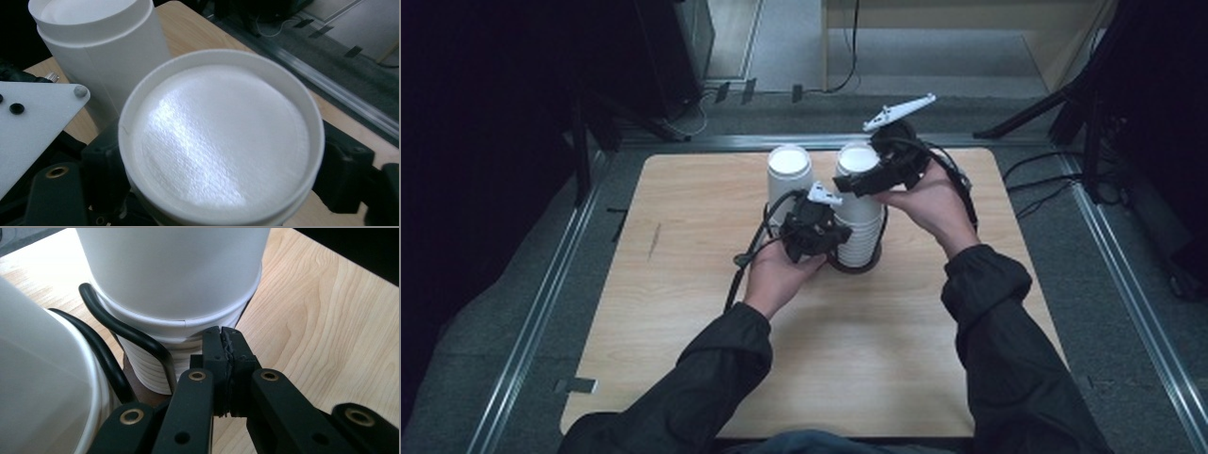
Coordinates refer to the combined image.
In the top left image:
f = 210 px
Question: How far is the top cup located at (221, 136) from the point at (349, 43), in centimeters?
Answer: 171.2 cm.

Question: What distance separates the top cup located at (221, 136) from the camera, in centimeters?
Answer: 7.4 cm.

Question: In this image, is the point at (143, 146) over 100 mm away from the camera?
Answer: No.

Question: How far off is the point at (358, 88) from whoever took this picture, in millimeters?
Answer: 1165 mm.

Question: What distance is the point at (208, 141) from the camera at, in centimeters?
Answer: 7.4 cm.

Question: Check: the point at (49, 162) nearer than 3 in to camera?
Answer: No.

